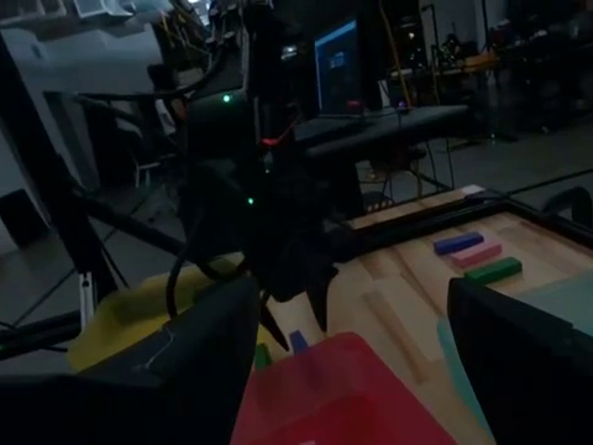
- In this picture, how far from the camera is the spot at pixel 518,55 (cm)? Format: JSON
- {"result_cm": 413.8}
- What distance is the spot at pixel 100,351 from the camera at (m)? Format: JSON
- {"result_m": 0.566}
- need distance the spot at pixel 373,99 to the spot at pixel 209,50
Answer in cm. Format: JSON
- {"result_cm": 68.1}
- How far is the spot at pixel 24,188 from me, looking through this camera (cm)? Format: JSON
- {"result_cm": 510.9}
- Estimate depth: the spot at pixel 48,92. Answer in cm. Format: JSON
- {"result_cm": 501.2}
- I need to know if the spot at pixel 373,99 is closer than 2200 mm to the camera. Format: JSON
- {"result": true}
